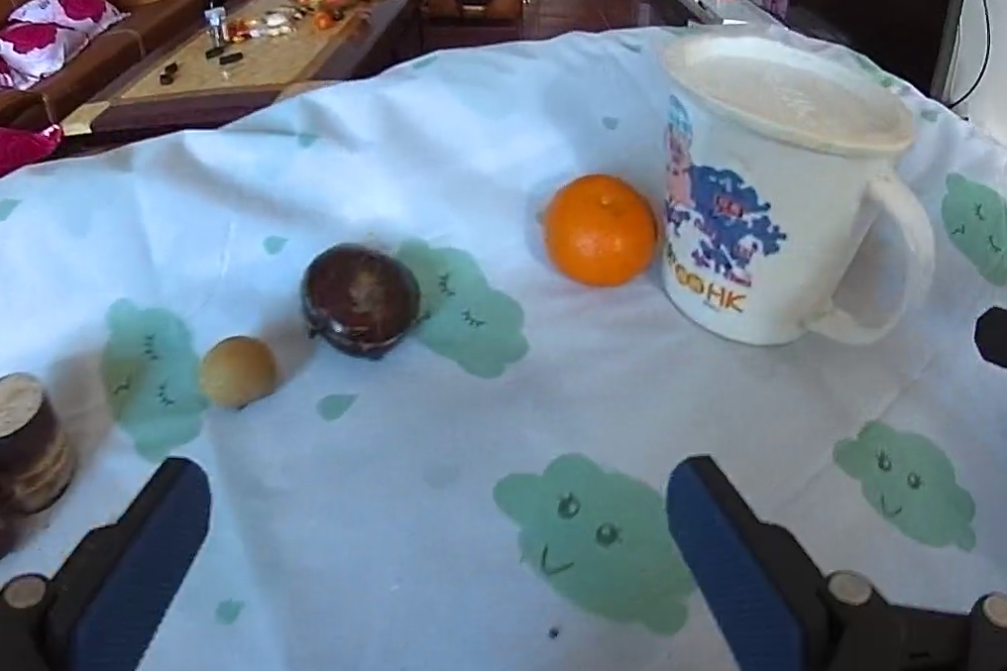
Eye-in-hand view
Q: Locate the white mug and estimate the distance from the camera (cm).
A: (781, 193), 16 cm
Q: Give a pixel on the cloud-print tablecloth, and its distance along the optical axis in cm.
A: (413, 658), 14 cm
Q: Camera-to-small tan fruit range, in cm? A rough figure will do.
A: 20
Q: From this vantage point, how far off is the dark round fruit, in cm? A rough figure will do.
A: 21
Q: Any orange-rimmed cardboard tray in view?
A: no
